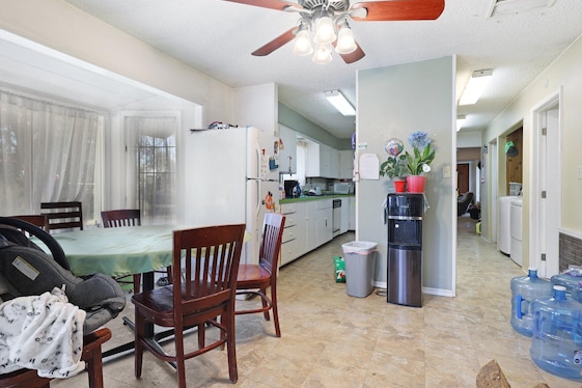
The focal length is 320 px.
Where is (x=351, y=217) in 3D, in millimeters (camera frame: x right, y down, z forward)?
(1415, 553, 7599)

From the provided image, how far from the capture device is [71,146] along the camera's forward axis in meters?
3.42

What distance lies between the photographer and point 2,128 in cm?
279

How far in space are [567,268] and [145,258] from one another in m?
3.50

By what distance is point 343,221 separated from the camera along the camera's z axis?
287 inches

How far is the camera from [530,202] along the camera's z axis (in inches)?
150

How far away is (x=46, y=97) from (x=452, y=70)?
13.6 ft

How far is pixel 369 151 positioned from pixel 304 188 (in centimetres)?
311

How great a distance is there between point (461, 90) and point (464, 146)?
14.7 feet

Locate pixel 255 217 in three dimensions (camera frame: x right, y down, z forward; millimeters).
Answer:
(-361, 236, 3197)

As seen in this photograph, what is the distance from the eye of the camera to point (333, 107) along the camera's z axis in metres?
5.05

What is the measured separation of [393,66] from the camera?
337cm

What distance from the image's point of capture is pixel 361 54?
230 centimetres

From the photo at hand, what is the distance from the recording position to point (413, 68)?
130 inches

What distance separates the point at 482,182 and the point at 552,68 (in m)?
4.05

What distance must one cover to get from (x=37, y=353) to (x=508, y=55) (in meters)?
4.08

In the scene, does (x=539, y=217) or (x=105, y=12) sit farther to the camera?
(x=539, y=217)

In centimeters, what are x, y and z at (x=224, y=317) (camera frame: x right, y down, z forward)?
(-38, 70, 179)

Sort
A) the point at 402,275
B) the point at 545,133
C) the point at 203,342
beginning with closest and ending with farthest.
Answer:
1. the point at 203,342
2. the point at 402,275
3. the point at 545,133

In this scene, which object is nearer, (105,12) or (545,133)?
(105,12)

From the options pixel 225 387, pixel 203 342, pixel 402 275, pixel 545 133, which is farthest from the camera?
pixel 545 133

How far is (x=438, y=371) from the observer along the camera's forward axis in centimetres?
191

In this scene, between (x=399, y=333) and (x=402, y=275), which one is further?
(x=402, y=275)
